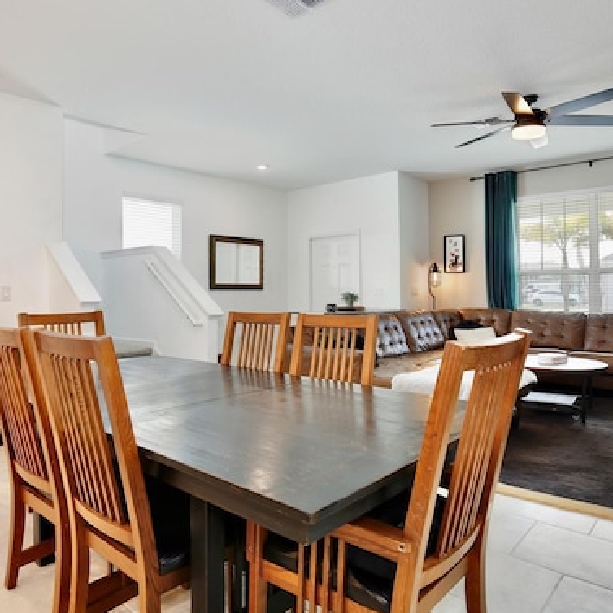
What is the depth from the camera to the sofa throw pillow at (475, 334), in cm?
501.2
